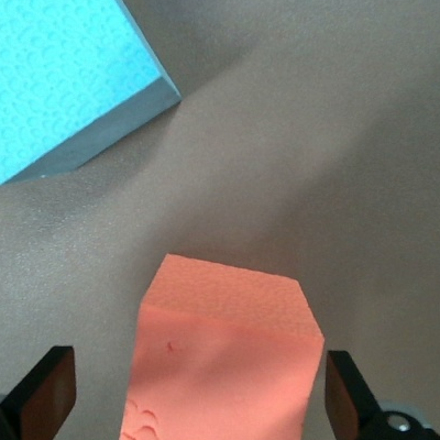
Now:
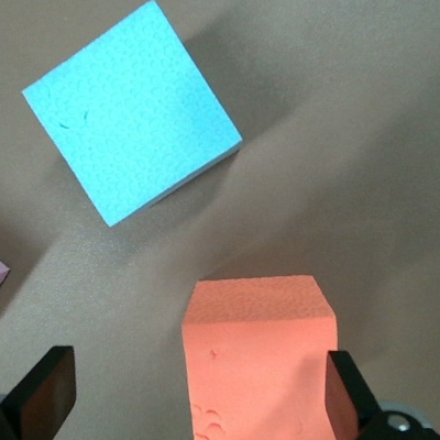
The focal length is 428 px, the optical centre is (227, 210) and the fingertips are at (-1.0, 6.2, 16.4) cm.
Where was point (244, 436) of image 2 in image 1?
out of view
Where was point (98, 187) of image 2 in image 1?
out of view
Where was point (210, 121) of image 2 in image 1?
[120, 51]
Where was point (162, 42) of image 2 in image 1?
out of view
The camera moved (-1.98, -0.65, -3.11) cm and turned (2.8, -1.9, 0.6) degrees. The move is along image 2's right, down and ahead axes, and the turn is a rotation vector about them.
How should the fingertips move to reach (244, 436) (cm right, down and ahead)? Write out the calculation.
Same point in image 1: out of view, so can't triangulate
Depth by eye ~ 16.1 cm
Right of the camera = (x - centre x) * depth / focal length = (244 - 227) * 16.1 / 428 = 0.6 cm
Down from the camera = (y - centre y) * depth / focal length = (436 - 210) * 16.1 / 428 = 8.5 cm
From the fingertips = (right, down, depth) - fingertips = (0.6, 8.5, 16.1) - (-1.0, 6.2, 16.4) = (1.6, 2.3, -0.3) cm
Between the fingers? no
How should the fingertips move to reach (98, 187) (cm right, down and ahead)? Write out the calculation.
Same point in image 1: out of view, so can't triangulate
Depth by eye ~ 15.6 cm
Right of the camera = (x - centre x) * depth / focal length = (98 - 227) * 15.6 / 428 = -4.7 cm
Down from the camera = (y - centre y) * depth / focal length = (187 - 210) * 15.6 / 428 = -0.8 cm
From the fingertips = (right, down, depth) - fingertips = (-4.7, -0.8, 15.6) - (-1.0, 6.2, 16.4) = (-3.7, -7.0, -0.8) cm
Between the fingers? no
